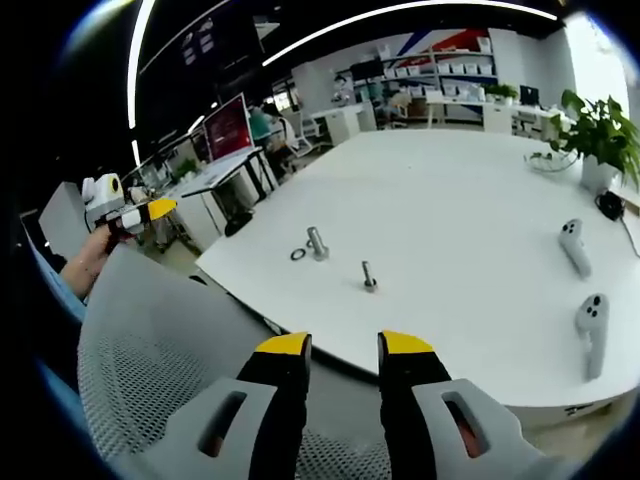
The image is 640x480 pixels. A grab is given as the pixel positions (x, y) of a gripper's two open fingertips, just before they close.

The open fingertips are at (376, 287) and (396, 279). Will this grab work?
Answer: No

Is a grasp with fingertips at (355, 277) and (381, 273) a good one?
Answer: Yes

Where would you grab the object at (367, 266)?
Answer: [[358, 279], [378, 272]]

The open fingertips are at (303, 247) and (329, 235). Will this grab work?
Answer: Yes

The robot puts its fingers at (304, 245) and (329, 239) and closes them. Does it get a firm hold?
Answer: Yes

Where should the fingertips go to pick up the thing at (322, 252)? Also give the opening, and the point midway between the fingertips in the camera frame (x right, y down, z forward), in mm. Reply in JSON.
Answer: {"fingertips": [[307, 249], [326, 234]], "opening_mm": 50, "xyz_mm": [-35, 3, 404]}

